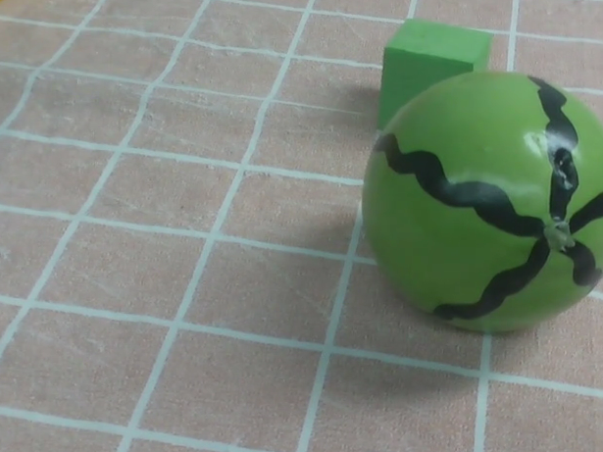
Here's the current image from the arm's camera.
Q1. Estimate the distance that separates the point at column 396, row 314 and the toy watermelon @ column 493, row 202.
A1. about 67 millimeters

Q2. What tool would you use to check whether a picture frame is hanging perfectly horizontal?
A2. A spirit level

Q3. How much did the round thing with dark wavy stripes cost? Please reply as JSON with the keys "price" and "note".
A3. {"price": null, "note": "The photo can't show what it cost."}

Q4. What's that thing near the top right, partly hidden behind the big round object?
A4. It's a plain green block.

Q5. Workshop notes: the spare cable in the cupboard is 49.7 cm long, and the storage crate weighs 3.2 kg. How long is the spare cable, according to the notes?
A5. 49.7 cm

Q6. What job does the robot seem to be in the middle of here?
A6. No action is visible, so the task isn't clear, though it may involve handling the two green objects on the checked surface.

